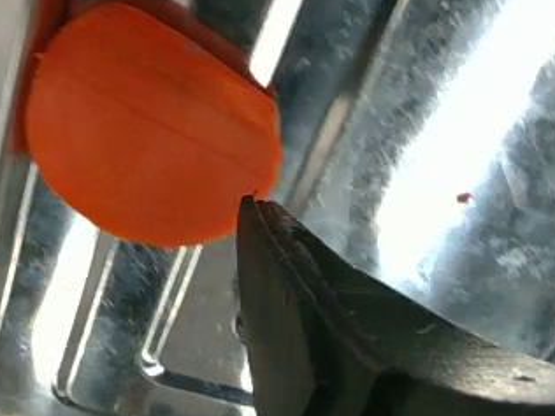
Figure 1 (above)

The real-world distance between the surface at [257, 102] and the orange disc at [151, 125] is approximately 2.5 cm.
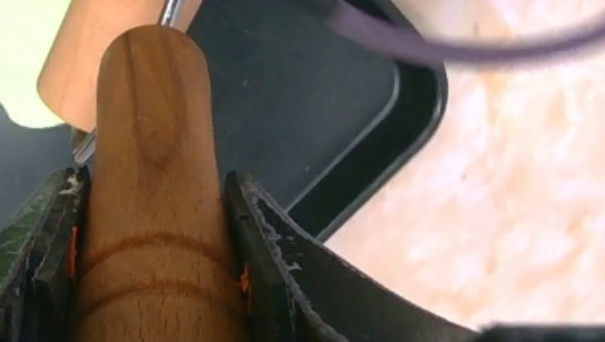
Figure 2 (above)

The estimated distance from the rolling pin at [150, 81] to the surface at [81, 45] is 8.3 cm.
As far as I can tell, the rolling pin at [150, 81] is 14.1 cm from the camera.
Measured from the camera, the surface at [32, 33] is 30.1 cm away.
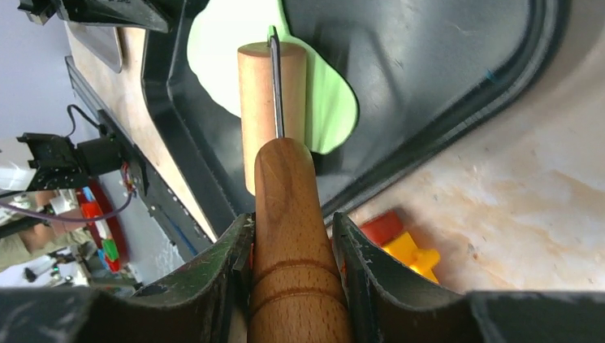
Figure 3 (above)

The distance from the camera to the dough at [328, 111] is 21.4 cm.
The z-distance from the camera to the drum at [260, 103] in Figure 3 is 20.1 cm.
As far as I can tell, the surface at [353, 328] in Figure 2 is 7.5 cm from the camera.
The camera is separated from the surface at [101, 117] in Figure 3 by 65.5 cm.
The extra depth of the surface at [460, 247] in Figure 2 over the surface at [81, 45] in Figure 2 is 23.2 cm.
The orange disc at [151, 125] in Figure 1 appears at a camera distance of 17.6 cm.
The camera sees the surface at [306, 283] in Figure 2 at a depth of 9.1 cm.
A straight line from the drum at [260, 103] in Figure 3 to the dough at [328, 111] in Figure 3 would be 4.3 cm long.
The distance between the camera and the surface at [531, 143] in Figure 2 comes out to 42.9 cm.
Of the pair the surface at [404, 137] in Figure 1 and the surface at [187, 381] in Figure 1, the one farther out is the surface at [187, 381] in Figure 1.
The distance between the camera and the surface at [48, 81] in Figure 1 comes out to 16.8 cm.
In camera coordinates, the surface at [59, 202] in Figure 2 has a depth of 11.7 cm.
